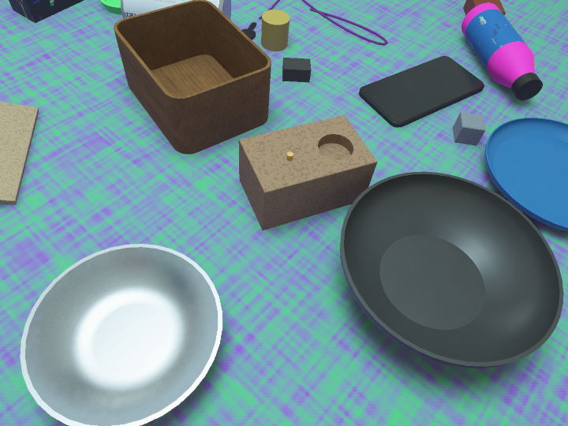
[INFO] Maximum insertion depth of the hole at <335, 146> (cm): 1.2
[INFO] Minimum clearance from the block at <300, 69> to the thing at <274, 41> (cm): 3.8
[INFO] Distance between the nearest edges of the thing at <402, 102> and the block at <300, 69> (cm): 6.1
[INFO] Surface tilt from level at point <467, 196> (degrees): 60
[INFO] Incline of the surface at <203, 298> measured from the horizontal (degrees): 50
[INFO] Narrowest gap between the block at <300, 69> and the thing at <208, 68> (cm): 4.8
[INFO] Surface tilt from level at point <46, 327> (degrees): 50
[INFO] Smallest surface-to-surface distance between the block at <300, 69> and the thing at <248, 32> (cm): 7.2
